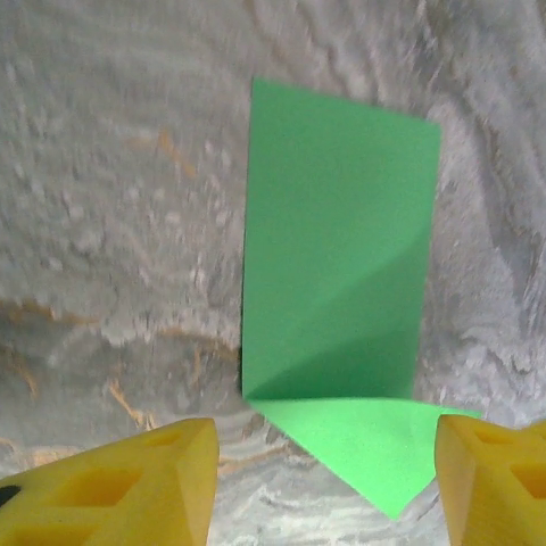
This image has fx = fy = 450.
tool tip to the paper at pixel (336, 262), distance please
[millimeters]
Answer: 87
